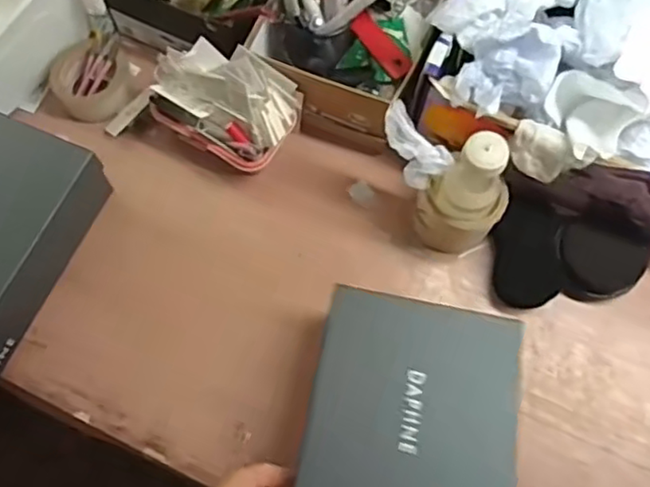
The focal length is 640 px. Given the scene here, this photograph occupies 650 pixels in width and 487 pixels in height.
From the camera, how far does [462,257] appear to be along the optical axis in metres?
0.738

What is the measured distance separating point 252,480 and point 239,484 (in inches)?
0.77

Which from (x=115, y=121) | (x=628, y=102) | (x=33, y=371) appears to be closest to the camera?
(x=628, y=102)

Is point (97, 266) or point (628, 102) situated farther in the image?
point (97, 266)

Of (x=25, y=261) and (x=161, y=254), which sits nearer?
(x=25, y=261)

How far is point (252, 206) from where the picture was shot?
0.748 m

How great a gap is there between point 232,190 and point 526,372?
38.2 cm

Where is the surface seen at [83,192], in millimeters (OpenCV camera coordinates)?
(-271, -57, 690)

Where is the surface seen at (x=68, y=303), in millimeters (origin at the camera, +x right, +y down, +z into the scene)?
(-290, 68, 706)

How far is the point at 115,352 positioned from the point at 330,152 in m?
0.344

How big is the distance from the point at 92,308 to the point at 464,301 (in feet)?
1.359

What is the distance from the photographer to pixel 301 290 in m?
0.715

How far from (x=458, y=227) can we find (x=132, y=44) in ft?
1.597

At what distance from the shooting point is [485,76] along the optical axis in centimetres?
63.9

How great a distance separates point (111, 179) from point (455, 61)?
0.424 metres

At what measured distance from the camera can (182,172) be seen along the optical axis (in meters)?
0.759

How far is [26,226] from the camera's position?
643mm

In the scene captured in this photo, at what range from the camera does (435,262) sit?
28.80 inches

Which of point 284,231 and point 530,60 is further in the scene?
point 284,231

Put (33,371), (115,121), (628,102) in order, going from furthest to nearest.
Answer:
1. (115,121)
2. (33,371)
3. (628,102)

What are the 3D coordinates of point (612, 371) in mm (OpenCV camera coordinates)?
(299, 132, 709)

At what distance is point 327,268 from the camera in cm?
72.2

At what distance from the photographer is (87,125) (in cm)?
78.8
